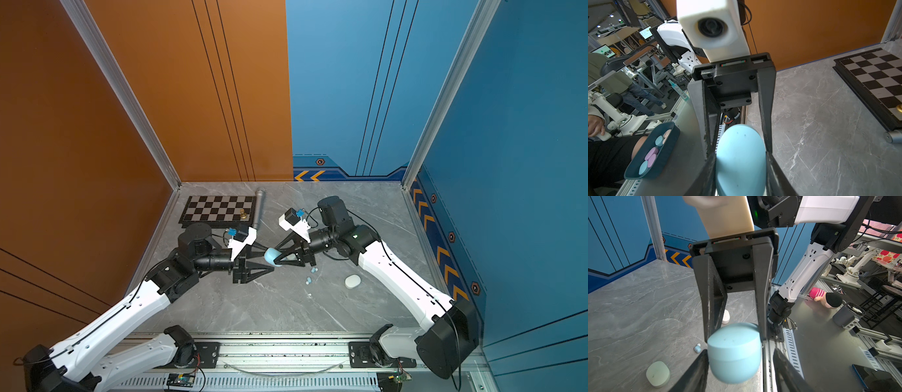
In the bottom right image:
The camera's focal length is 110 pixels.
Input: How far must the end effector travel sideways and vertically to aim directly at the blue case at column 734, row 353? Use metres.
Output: Translate 0.004 m to the left and 0.025 m up.
